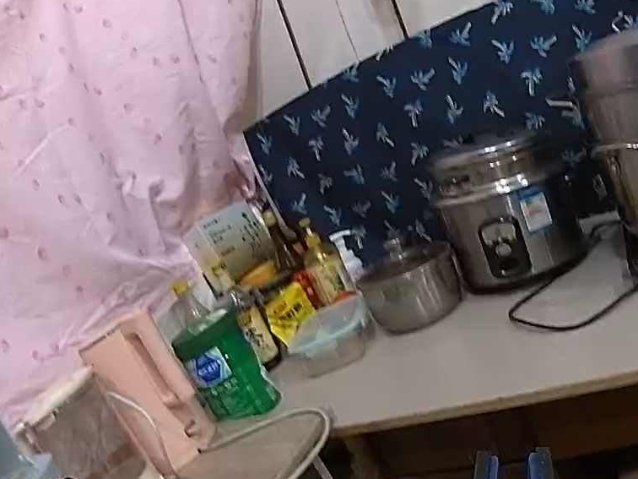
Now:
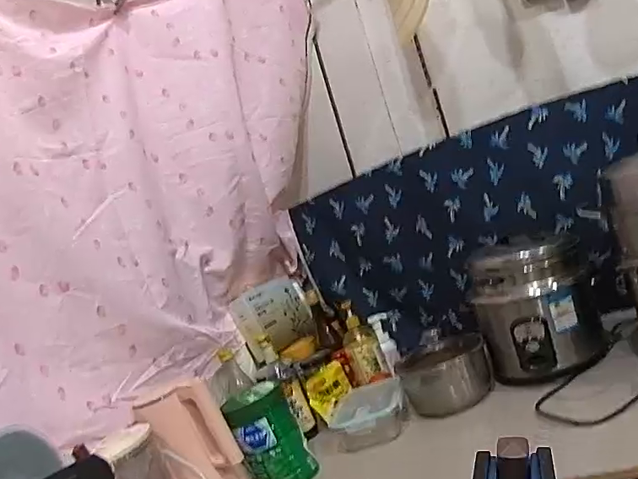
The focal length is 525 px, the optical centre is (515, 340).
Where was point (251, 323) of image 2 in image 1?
[207, 252]
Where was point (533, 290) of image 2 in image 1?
[501, 187]
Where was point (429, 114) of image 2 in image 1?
[387, 19]
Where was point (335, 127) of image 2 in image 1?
[289, 43]
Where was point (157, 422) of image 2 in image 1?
[100, 363]
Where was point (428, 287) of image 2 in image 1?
[392, 199]
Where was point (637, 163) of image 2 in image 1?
[610, 43]
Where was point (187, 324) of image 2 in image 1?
[137, 259]
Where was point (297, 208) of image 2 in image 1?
[252, 128]
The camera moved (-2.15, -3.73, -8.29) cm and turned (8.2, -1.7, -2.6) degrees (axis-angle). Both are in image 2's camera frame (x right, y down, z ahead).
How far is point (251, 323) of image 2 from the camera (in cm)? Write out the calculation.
In image 1: (207, 252)
Lens distortion: too large to triangulate
Depth by eye ~ 113.1 cm
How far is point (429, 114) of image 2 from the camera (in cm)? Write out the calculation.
In image 1: (387, 19)
Lens distortion: too large to triangulate
Depth by eye ~ 123.3 cm
